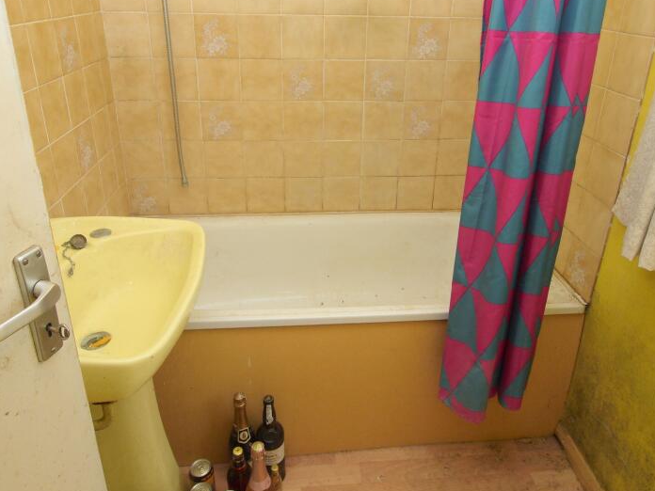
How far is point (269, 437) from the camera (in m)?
1.428
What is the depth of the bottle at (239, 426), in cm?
146.8
